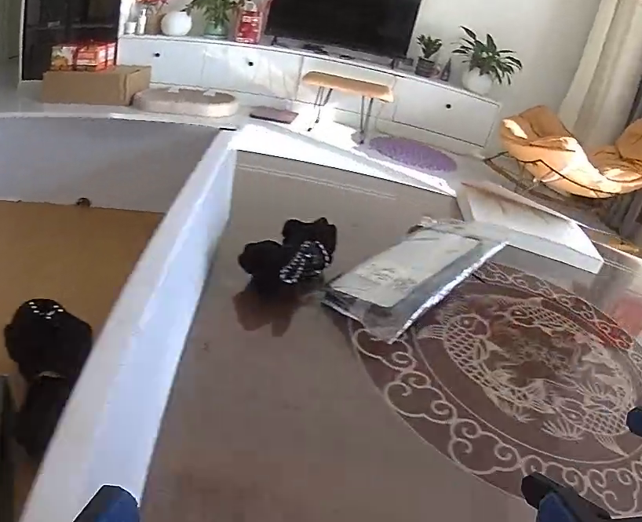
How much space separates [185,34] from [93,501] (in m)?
3.230

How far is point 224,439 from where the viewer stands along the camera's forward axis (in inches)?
10.64

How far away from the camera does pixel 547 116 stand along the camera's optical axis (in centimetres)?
225.9

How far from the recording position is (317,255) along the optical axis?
418 mm

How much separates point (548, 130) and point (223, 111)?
1.747m

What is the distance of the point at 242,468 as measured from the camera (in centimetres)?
25.5

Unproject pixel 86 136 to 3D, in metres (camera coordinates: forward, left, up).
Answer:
(0.436, 0.232, 0.133)

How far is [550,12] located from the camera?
258.8cm

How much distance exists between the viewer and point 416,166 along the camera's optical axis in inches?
97.41

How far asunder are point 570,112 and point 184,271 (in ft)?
9.897

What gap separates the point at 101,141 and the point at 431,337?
1.198ft

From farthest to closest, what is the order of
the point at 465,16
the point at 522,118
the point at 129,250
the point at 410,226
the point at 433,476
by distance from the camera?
the point at 465,16, the point at 522,118, the point at 410,226, the point at 129,250, the point at 433,476

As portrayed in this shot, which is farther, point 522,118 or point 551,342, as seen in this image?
point 522,118

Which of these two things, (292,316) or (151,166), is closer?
(292,316)

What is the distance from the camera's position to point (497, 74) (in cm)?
275.3

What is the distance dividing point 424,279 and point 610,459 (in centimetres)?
21.6

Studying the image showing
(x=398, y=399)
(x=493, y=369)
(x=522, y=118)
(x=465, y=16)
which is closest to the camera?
(x=398, y=399)

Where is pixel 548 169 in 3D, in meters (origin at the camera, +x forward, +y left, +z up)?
(2.031, -1.032, 0.456)

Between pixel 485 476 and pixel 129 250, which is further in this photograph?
pixel 129 250

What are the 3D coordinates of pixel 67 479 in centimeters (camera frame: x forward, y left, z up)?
(12.5, 8.1, -6.4)

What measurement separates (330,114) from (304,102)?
0.586ft

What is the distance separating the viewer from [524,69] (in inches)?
108.91

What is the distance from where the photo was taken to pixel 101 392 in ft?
0.519
